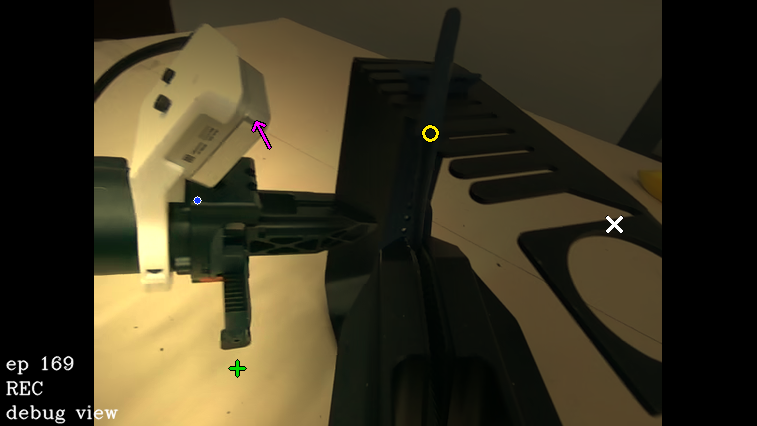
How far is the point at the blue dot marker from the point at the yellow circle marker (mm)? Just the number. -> 93
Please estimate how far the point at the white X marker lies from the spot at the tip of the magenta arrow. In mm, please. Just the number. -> 110
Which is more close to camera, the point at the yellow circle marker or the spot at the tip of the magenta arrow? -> point at the yellow circle marker
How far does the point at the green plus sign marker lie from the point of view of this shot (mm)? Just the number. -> 200
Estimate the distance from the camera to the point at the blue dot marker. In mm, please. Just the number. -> 129
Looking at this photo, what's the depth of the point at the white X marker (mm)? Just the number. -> 90
